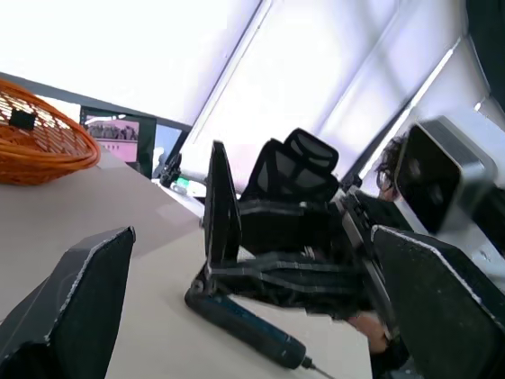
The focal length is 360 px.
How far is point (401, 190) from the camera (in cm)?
17.6
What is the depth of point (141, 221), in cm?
59.9
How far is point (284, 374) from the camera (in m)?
0.45
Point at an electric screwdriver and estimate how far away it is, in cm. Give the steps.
Position in the image: (246, 326)
Endpoints: (267, 357), (282, 331)
Apparent span = √((282 − 267)² + (357 − 331)²) = 30 px
True span ≈ 3.8 cm
Depth = focal length × true span / apparent span = 360 × 3.8 / 30 = 45.6 cm
